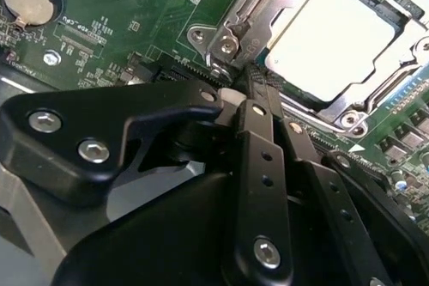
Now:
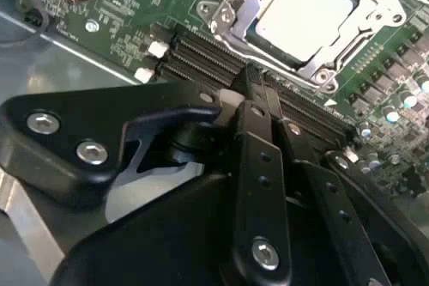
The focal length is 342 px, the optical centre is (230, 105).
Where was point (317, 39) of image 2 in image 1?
[345, 74]
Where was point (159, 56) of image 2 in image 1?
hidden
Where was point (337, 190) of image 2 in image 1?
on the gripper
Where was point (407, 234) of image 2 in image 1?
on the gripper
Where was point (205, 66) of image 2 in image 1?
hidden
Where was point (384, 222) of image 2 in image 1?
on the gripper
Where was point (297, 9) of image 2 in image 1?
[321, 36]
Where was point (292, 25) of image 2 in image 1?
[313, 57]
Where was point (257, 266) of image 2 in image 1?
on the gripper
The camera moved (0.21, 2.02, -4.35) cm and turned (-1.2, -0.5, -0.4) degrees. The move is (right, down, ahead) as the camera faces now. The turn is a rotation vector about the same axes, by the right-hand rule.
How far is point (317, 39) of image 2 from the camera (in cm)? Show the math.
Same point in image 1: (345, 74)
Lens distortion: small
Corrected for the turn = (345, 74) rotated by (1.2, 0.5, 0.4) degrees = (349, 67)
Shift in x = 349 - 317 = 32 px
Pixels from centre = 349 - 230 = 119 px
Depth = (focal length * move right - pixels from centre * move ahead) / shift = (342 * 0.21 - 119 * (-4.35)) / 32 = (71.82 - (-517.65)) / 32 = 589.47 / 32 = 18.4 cm
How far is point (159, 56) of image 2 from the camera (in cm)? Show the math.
Same point in image 1: hidden, so can't triangulate
Depth ~ 18.8 cm
